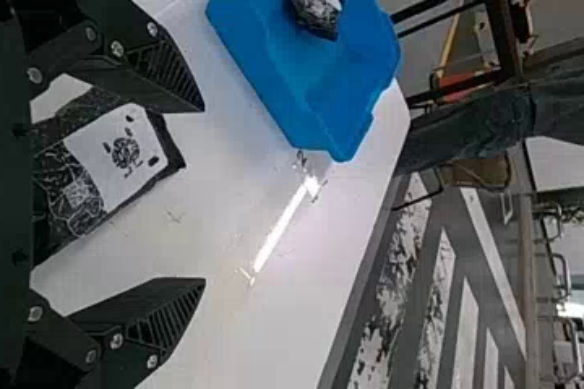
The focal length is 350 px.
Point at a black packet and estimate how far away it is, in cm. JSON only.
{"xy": [73, 209], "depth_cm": 20.6}
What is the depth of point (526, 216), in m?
7.388
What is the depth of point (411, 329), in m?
2.404
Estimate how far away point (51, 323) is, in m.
0.100
